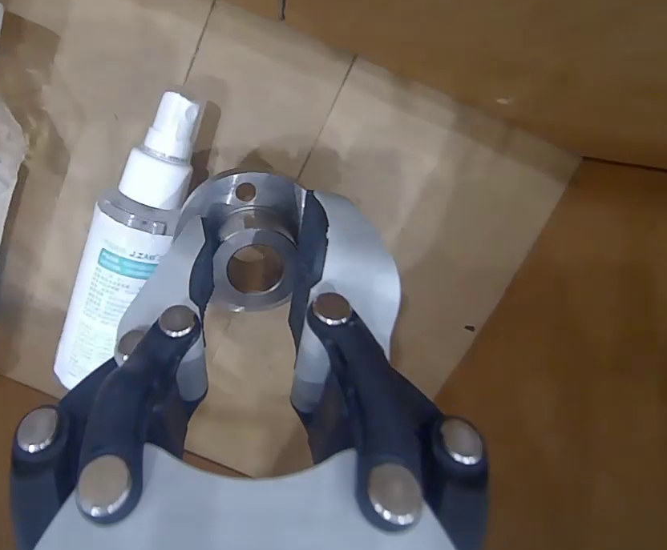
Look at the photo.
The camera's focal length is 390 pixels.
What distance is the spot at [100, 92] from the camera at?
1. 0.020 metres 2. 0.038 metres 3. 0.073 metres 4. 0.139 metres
4.
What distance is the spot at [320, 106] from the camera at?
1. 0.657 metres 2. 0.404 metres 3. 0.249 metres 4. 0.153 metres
4.
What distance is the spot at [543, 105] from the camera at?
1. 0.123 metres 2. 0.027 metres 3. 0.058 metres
1.
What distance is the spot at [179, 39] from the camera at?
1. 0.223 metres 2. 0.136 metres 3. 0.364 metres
2.
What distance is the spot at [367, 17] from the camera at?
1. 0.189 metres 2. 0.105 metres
2.
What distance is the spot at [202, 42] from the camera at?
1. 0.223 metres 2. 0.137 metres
2.
